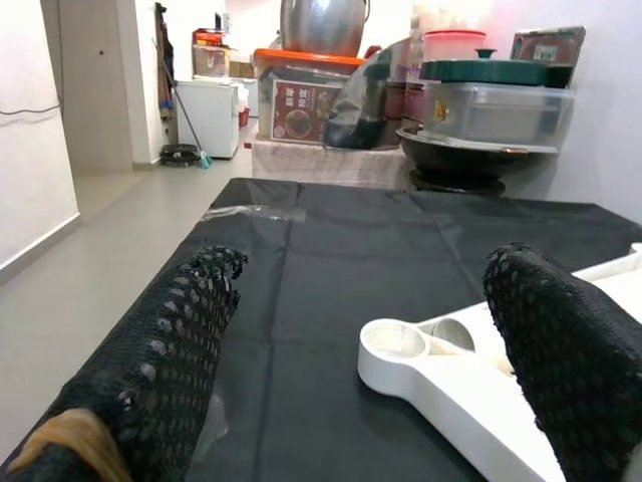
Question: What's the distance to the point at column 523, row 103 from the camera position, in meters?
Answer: 0.966 m

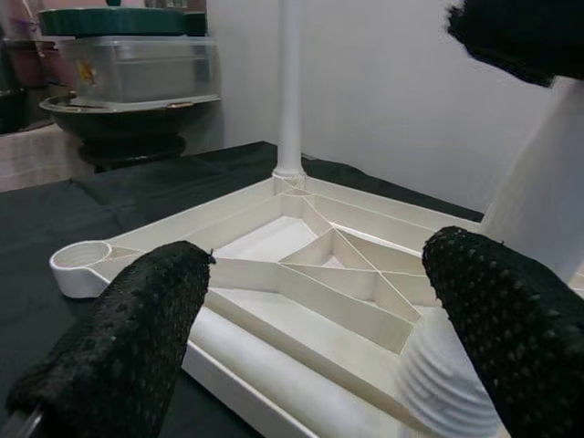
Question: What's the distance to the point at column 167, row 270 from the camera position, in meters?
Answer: 0.079 m

